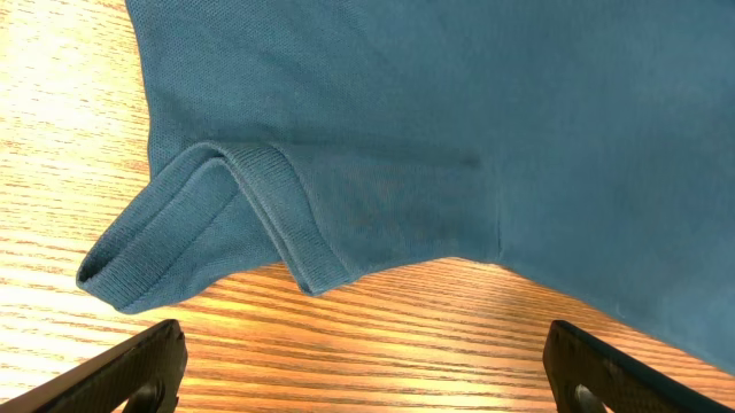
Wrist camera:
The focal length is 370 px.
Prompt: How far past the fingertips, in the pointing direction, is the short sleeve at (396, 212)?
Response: About 10.0 cm, forward only.

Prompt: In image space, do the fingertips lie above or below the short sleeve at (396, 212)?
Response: The fingertips appear below the short sleeve at (396, 212) in the frame.

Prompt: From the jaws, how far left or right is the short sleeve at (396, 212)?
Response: It comes to 1.5 cm right.

